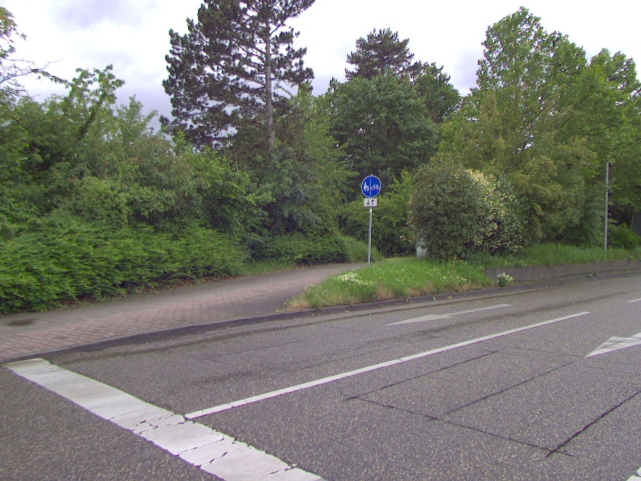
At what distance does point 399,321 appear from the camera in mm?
9623

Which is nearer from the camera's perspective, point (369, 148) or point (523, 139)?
point (523, 139)

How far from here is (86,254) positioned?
36.6 ft

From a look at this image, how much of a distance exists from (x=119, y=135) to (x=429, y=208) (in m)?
10.3

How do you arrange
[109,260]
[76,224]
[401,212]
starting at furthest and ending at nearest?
[401,212], [109,260], [76,224]

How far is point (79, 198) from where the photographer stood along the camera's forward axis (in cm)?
1199

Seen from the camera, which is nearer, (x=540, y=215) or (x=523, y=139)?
(x=540, y=215)

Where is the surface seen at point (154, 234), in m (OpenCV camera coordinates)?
(-4.25, -0.13, 13.22)

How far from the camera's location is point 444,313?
420 inches

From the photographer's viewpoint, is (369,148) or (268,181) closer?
(268,181)

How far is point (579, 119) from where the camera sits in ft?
73.0

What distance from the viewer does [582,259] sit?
22779 mm

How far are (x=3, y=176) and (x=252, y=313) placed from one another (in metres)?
8.54

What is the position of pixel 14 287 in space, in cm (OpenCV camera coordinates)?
(-578, 86, 957)

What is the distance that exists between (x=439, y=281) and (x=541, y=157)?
25.9 feet

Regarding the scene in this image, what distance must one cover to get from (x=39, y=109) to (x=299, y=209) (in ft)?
38.0

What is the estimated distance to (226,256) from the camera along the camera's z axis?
16865 millimetres

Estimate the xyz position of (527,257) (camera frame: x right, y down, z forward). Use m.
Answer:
(7.38, 0.59, 19.60)

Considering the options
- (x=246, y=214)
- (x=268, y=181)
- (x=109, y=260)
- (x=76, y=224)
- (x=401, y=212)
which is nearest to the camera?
(x=76, y=224)

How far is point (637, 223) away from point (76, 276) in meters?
32.7

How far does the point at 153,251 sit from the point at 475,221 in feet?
33.9

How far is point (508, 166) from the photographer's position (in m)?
22.1

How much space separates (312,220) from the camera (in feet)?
75.0
